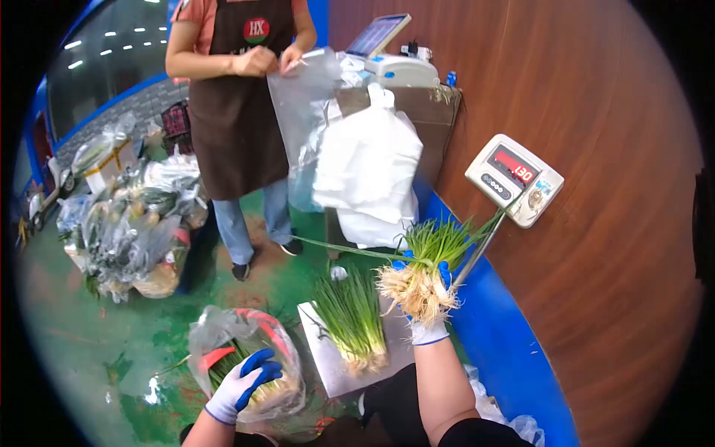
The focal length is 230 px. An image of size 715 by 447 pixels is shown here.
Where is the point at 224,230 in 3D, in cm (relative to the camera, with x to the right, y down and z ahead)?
(-64.8, 2.5, 95.7)

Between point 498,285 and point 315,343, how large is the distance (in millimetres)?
715

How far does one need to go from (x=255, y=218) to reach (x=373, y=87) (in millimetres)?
1175

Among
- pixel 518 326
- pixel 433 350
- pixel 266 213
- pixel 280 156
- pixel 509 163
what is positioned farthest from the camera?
pixel 266 213

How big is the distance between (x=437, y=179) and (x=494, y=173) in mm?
512

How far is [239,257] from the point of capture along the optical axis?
3.532 ft

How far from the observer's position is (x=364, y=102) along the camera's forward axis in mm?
634

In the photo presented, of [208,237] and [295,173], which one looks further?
[208,237]

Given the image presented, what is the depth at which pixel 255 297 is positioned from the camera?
1.04m

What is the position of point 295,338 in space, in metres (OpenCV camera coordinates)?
(-0.296, 0.512, 0.921)

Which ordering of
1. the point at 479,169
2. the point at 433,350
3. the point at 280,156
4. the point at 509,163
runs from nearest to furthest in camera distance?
1. the point at 433,350
2. the point at 509,163
3. the point at 479,169
4. the point at 280,156

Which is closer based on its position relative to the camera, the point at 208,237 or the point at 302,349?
the point at 302,349

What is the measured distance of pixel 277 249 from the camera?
4.217 ft

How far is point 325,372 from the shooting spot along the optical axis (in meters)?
0.70

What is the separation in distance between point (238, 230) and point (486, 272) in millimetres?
1083

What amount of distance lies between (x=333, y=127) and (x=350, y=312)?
658mm

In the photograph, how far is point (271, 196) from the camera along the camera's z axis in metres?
1.02

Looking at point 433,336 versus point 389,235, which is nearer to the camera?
point 433,336

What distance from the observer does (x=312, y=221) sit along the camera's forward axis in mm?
1466

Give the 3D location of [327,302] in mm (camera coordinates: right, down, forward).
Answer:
(-130, 304, 863)

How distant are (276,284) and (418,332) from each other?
0.95m

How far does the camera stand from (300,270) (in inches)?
48.20

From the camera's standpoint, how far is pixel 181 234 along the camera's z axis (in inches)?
35.39
